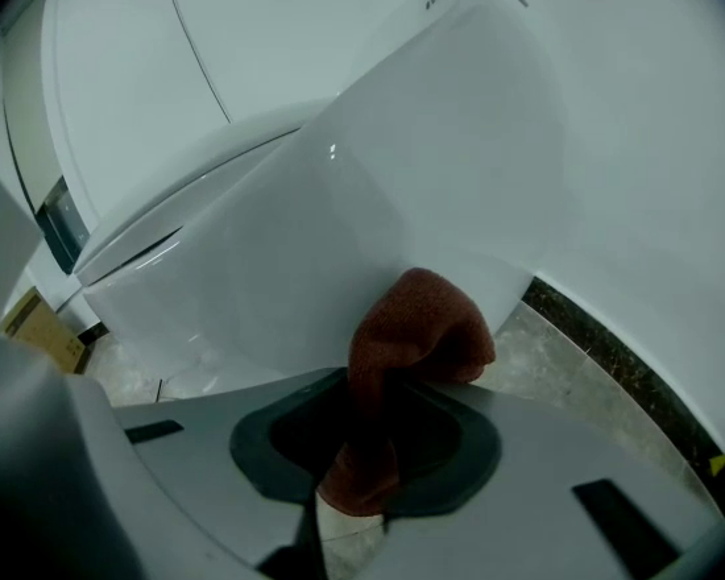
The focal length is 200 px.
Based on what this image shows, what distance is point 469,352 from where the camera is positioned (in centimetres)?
8.7

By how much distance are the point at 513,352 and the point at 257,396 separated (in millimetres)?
510

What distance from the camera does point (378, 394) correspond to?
3.75 inches

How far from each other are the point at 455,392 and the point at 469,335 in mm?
28

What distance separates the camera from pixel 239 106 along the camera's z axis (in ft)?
1.700

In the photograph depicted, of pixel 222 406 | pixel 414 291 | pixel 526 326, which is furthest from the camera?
pixel 526 326

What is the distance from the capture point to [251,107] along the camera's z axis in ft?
1.762

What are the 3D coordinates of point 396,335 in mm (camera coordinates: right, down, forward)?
(16, 23, 97)

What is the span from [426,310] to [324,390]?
59 mm

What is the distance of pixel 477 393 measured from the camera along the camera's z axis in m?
0.070

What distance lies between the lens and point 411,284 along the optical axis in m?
0.098

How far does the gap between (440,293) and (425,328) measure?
0.063ft

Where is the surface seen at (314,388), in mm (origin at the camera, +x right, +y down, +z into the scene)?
(-21, 43, 83)

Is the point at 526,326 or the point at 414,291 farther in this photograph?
the point at 526,326

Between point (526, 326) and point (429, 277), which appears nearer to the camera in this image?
point (429, 277)

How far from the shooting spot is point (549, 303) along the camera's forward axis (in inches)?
15.35

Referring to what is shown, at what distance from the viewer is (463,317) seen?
8.9cm

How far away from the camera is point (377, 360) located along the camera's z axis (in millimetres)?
96

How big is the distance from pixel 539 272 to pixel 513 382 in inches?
10.92

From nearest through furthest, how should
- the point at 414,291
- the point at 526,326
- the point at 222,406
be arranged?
the point at 222,406 < the point at 414,291 < the point at 526,326

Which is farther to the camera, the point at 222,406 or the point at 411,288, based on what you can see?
the point at 411,288

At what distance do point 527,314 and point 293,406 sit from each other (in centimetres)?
59.7

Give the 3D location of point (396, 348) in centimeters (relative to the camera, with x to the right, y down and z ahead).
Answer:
(1.6, 2.9, 9.7)
